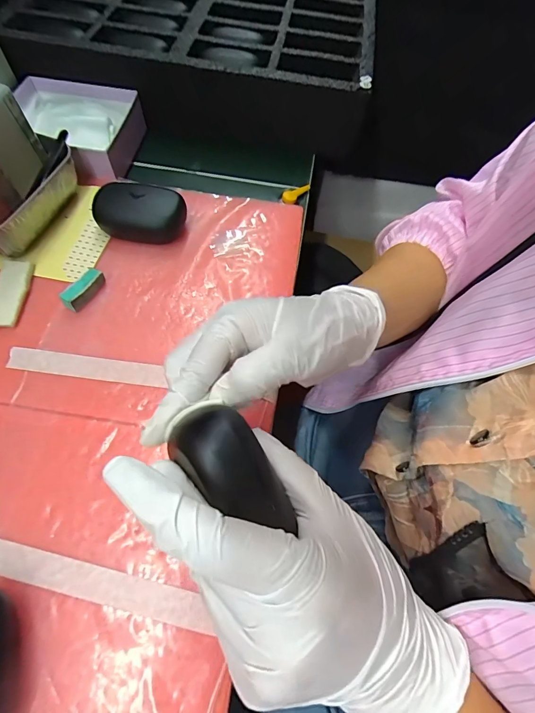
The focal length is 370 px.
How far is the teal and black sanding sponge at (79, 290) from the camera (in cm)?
32.9
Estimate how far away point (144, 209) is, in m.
0.343
